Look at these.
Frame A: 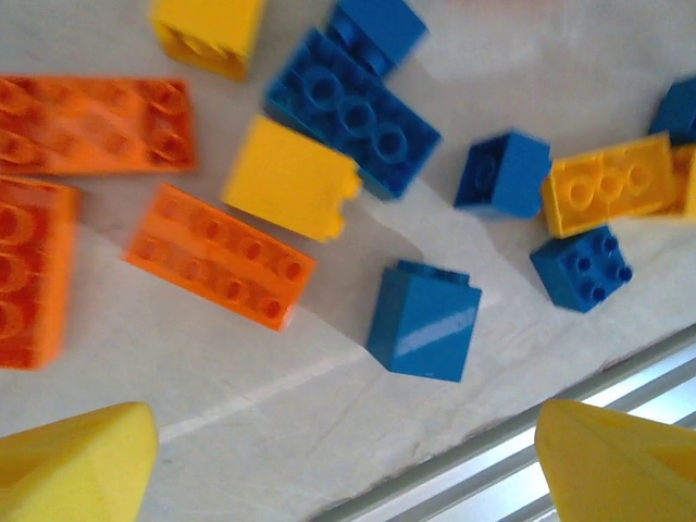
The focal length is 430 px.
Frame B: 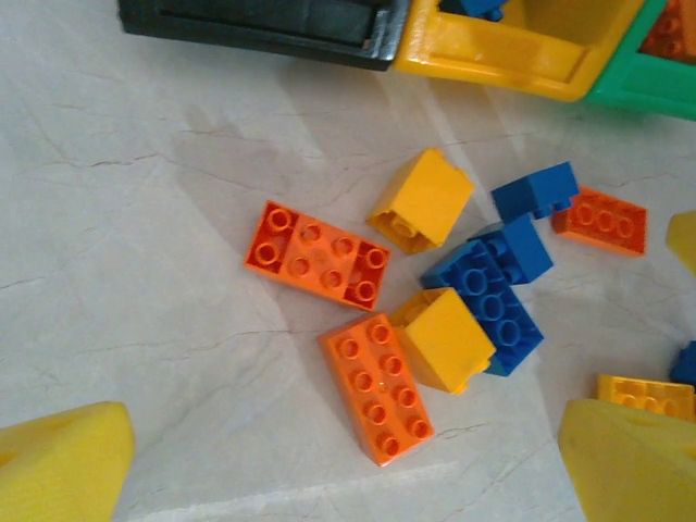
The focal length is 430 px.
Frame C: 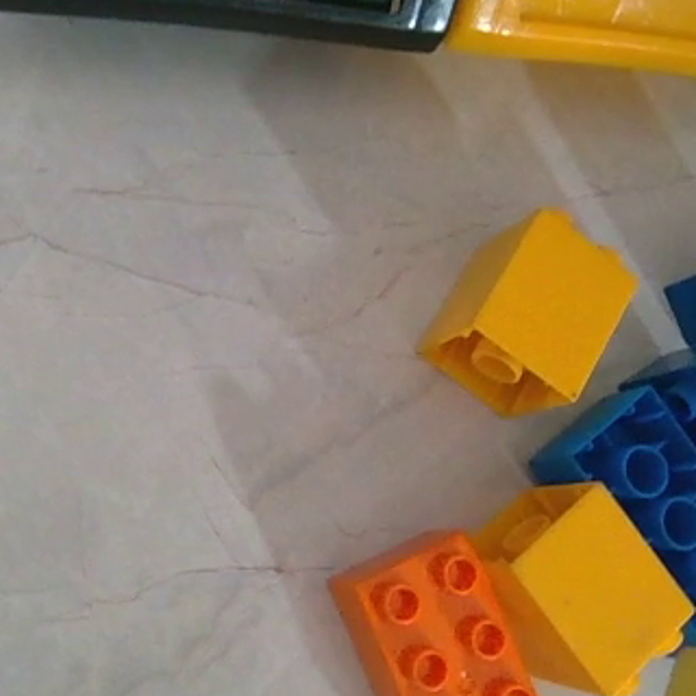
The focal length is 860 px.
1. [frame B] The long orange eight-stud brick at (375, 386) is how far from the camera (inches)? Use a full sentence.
The distance between the camera and the long orange eight-stud brick at (375, 386) comes out to 7.7 in.
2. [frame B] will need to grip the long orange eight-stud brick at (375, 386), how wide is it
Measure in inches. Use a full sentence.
The width of the long orange eight-stud brick at (375, 386) is 1.3 in.
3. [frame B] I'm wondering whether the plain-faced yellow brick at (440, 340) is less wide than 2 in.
yes
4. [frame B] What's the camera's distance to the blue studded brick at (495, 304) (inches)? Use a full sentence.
The blue studded brick at (495, 304) is at a depth of 8.6 in.
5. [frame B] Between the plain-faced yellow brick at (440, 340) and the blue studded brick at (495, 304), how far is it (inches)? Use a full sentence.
The 3D distance between the blue studded brick at (495, 304) and the plain-faced yellow brick at (440, 340) comes to 1.7 in.
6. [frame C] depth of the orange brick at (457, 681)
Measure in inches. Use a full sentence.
From the lens, the orange brick at (457, 681) is about 7.7 in away.
